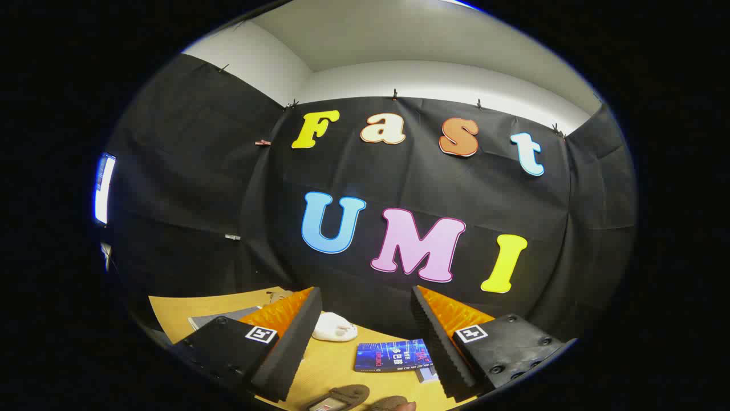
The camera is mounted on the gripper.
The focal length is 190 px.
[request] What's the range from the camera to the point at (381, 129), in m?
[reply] 0.921m
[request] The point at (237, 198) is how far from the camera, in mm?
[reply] 999mm
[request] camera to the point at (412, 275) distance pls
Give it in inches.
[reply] 29.3in
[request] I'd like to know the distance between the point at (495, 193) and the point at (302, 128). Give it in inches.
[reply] 48.7in
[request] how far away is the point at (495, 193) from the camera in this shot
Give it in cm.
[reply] 70.6cm
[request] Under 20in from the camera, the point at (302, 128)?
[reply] No
